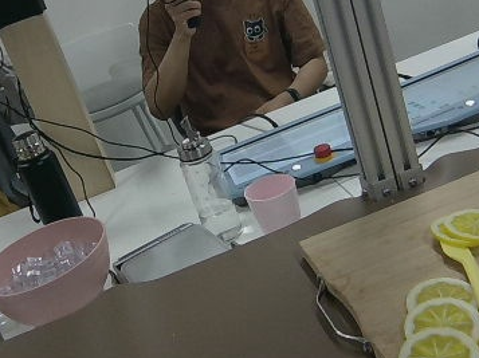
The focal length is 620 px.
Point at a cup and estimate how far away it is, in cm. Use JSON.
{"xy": [273, 196], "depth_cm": 91.8}
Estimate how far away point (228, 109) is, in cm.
169.3
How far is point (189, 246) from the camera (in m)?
0.912
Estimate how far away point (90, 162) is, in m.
1.305
